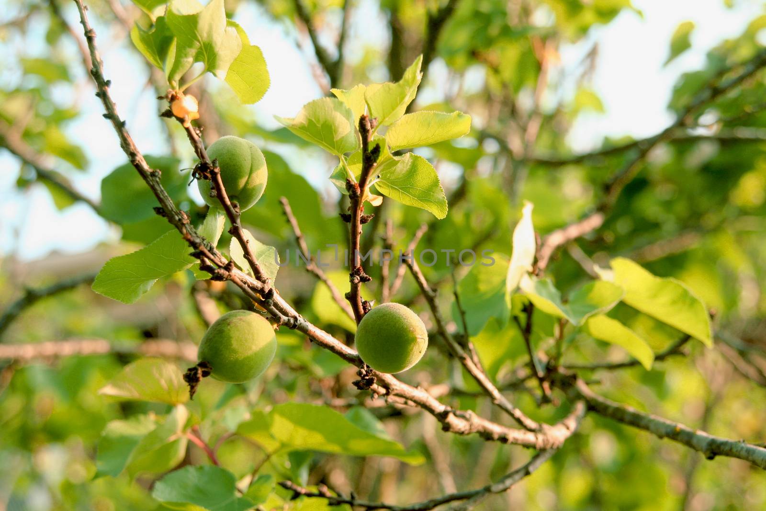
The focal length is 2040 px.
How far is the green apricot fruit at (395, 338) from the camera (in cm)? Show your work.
Edge pixels: (354, 338), (428, 338)
True span ≈ 2.7 cm
Span in the image = 428 − 354 = 74 px
Distance = focal length × true span / span in the image = 2040 × 2.7 / 74 = 74.4 cm
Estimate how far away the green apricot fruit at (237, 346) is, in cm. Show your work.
Edge pixels: (198, 346), (277, 346)
True span ≈ 2.9 cm
Span in the image = 277 − 198 = 79 px
Distance = focal length × true span / span in the image = 2040 × 2.9 / 79 = 74.9 cm
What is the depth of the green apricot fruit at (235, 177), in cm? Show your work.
Edge pixels: (240, 137), (240, 212)
True span ≈ 2.8 cm
Span in the image = 212 − 137 = 75 px
Distance = focal length × true span / span in the image = 2040 × 2.8 / 75 = 76.2 cm
